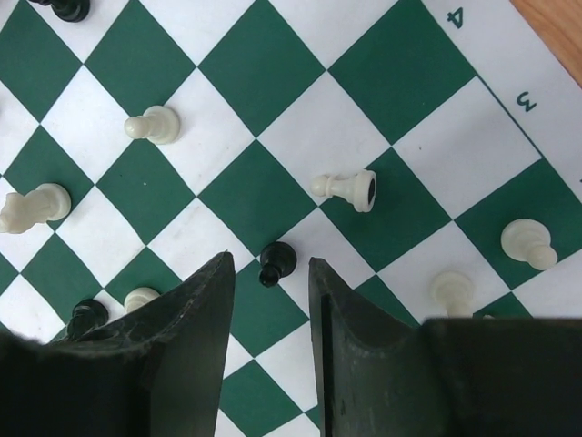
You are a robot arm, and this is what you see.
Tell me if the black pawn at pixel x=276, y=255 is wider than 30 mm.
No
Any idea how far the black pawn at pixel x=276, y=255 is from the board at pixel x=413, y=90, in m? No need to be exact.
0.08
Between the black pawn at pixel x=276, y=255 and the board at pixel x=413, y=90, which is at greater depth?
black pawn
